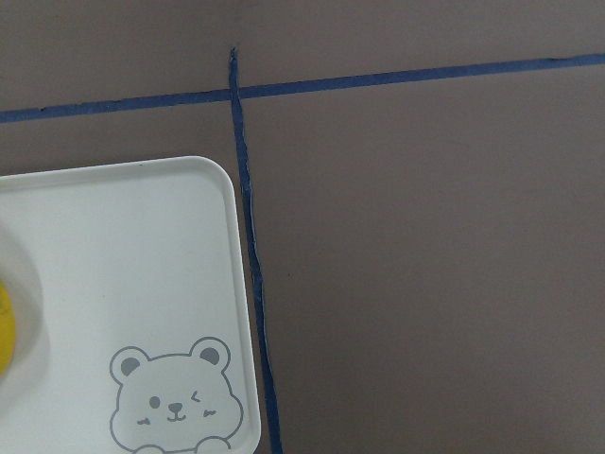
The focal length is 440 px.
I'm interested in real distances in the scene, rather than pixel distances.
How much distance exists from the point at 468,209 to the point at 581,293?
0.133m

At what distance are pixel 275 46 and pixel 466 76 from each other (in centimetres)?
17.4

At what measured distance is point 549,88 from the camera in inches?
15.83

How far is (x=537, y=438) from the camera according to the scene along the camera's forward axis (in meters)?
0.402

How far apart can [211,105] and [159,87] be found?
47mm

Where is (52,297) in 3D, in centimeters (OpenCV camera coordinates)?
(-21.4, 5.8, 37.5)

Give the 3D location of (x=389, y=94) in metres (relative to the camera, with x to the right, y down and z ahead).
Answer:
(0.078, -0.121, 0.393)

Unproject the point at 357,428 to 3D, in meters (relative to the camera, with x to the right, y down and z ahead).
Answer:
(0.049, 0.178, 0.392)

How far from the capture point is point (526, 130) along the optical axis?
15.77 inches

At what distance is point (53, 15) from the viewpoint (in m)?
0.376

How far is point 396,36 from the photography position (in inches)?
15.50

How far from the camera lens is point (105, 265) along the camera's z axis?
1.237 ft

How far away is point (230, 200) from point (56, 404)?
22.9 centimetres

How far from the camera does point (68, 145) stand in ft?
1.235

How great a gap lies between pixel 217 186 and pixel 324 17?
0.583 ft

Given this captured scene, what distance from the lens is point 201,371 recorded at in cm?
38.2

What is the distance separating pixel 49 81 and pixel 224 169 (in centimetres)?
16.6

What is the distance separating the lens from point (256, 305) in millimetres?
387
